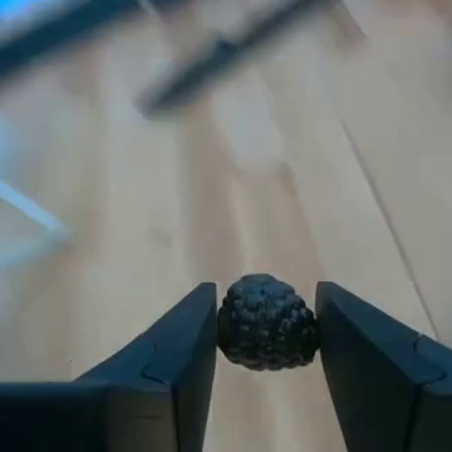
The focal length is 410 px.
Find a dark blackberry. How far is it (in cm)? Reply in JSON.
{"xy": [266, 320], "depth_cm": 9.5}
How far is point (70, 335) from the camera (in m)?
0.284
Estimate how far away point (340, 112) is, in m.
0.290
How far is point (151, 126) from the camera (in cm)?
36.4
